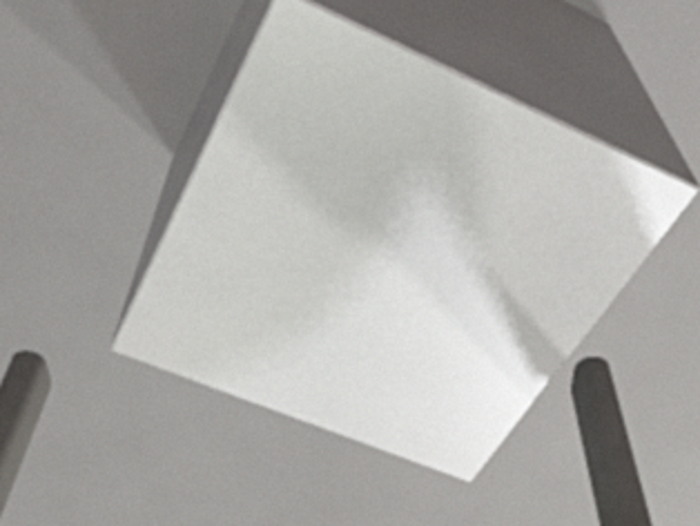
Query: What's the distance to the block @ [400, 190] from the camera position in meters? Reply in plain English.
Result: It's about 0.122 m away.
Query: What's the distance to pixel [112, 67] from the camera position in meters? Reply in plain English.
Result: It's about 0.172 m away.
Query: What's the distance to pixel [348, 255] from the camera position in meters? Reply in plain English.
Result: It's about 0.127 m away.
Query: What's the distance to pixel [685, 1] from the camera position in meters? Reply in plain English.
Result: It's about 0.165 m away.
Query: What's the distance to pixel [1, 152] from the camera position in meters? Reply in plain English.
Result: It's about 0.182 m away.
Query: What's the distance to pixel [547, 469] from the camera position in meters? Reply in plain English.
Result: It's about 0.224 m away.
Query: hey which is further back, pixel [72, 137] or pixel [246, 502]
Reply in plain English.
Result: Pixel [246, 502] is further away.
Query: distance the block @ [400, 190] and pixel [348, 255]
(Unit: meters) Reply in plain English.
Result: They're about 0.011 m apart.
